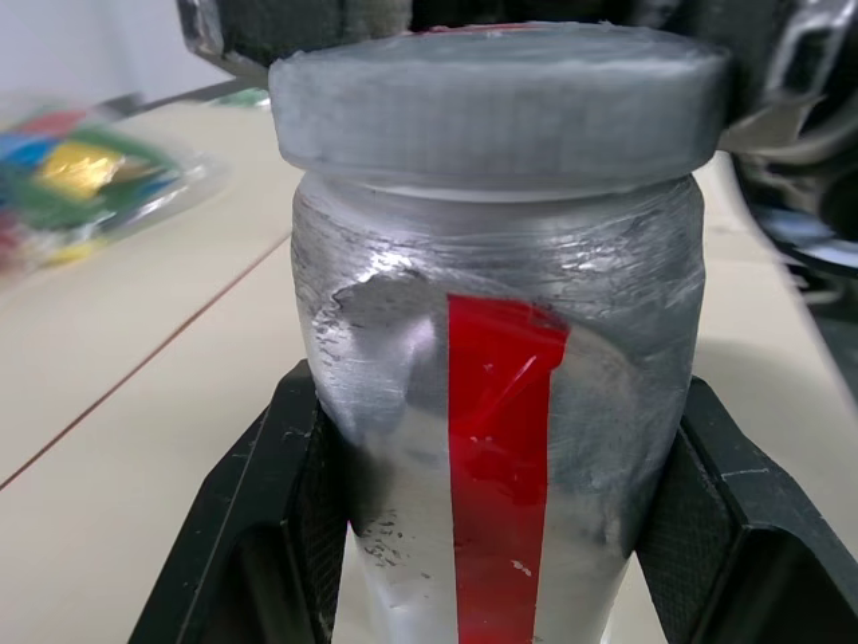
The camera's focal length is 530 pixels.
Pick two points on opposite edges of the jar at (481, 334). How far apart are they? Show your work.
Real size ≈ 4.6 cm
Endpoints: (303, 334), (695, 334)
Size in the image = 695 − 303 = 392 px
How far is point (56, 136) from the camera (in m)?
0.38
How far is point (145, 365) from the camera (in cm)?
27.2
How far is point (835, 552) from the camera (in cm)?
5.4
